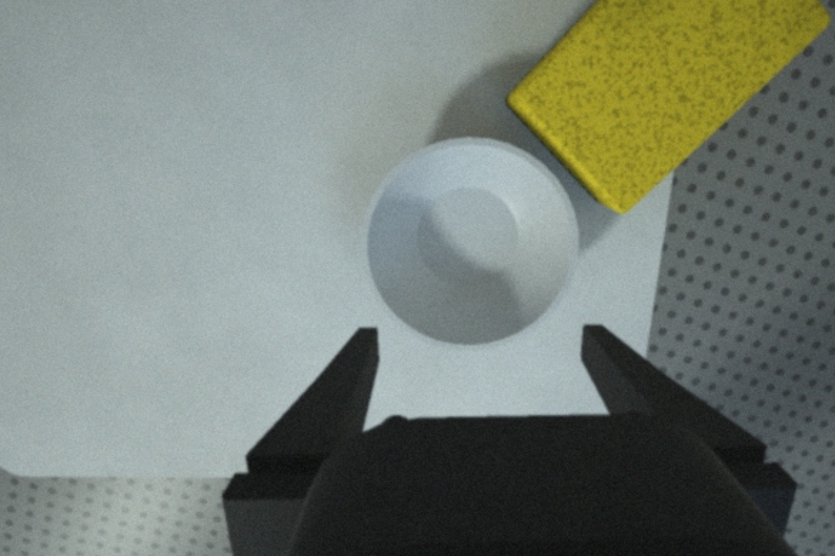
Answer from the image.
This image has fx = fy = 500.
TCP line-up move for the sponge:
right 7.6 centimeters and up 8.0 centimeters
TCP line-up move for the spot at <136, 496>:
left 19.0 centimeters and down 14.9 centimeters
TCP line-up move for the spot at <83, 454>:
left 21.3 centimeters and down 11.9 centimeters
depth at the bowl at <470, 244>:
24.6 centimeters
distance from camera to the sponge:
19.2 centimeters
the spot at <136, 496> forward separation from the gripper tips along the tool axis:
11.4 centimeters
